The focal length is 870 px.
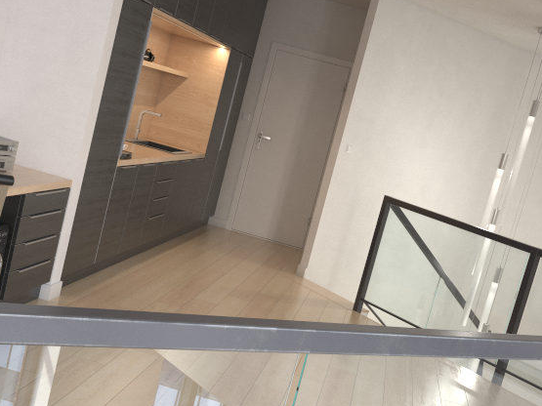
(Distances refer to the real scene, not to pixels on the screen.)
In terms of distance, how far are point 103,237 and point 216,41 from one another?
2.47 metres

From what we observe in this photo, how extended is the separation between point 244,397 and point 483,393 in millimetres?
717

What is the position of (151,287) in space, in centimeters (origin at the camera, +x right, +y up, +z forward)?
(-86, -61, 625)

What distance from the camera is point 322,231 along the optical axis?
26.5 ft

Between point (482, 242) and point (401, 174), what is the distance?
228 cm

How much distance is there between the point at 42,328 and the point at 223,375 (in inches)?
15.0

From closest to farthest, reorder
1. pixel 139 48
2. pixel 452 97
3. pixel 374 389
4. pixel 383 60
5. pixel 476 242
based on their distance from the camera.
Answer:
1. pixel 374 389
2. pixel 139 48
3. pixel 476 242
4. pixel 383 60
5. pixel 452 97

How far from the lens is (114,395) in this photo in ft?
4.75

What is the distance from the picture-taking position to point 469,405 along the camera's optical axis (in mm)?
2025

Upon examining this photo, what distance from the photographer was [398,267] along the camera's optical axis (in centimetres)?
691

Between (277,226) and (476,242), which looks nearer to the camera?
(476,242)

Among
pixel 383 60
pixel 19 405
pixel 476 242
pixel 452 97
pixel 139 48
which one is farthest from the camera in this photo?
pixel 452 97

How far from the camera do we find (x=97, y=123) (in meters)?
5.36

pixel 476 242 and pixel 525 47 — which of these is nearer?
pixel 476 242

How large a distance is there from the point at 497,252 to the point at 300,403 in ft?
15.5

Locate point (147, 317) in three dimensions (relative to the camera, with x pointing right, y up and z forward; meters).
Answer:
(-0.20, -0.19, 1.44)

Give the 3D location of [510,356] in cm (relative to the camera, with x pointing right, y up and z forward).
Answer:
(57, -37, 204)

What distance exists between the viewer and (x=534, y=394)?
2.18m

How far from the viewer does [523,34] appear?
8.06 meters

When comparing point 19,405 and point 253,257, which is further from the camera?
point 253,257

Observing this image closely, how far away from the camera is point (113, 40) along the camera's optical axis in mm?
5257

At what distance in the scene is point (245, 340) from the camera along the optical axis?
1552mm

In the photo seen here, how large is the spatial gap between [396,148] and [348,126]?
677mm
